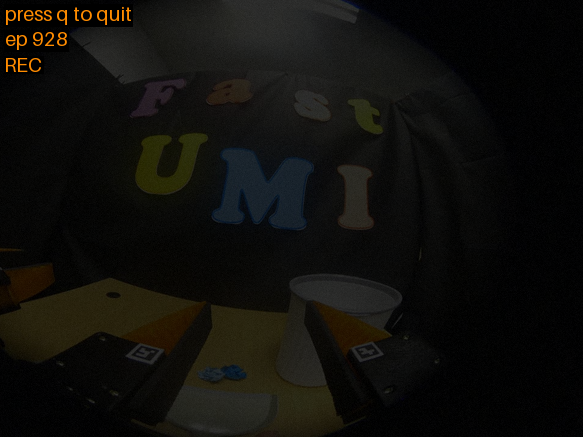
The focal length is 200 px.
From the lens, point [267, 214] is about 62.8 cm away.
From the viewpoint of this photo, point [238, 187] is 61.1 cm away.
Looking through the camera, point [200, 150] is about 59.6 cm away.
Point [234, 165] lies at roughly 61.2 cm from the camera.
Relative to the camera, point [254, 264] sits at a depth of 60.6 cm.
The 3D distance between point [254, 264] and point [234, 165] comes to 36.6 cm.
